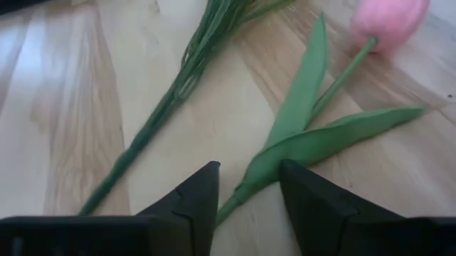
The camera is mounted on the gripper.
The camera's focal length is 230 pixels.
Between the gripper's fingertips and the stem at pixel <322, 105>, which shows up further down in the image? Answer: the gripper's fingertips
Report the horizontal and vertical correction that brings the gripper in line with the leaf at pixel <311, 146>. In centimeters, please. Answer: right: 2.5, up: 1.4
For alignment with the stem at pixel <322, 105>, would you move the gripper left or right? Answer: right
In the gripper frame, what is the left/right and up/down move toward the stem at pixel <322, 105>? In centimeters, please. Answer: right: 3.4, up: 2.7
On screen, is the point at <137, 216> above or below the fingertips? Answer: below
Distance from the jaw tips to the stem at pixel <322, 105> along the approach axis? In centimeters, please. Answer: 1.1
